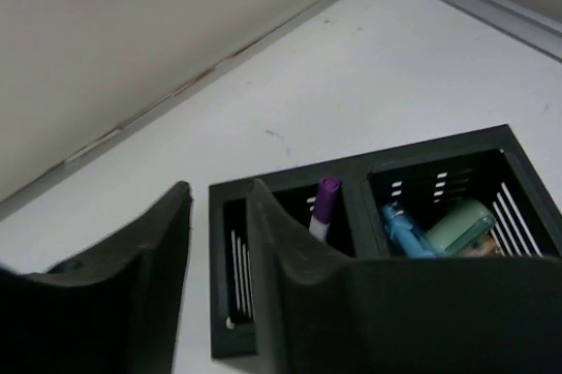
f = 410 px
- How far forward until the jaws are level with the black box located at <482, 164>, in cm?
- Roughly 6.0 centimetres ahead of the tips.
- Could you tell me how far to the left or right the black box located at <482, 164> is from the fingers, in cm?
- Roughly 15.4 centimetres to the right for the black box located at <482, 164>.
